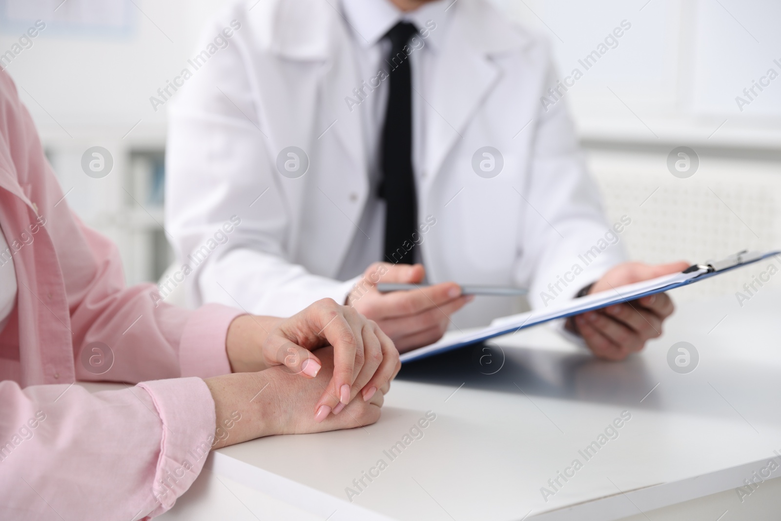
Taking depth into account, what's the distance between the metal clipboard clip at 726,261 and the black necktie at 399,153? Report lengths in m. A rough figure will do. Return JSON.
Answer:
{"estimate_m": 0.60}
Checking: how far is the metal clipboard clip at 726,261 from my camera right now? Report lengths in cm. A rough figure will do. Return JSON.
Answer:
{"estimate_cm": 92}
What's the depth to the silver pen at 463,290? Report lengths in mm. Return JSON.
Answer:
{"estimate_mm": 1020}
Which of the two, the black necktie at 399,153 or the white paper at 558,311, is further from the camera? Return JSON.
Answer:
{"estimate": "black necktie"}
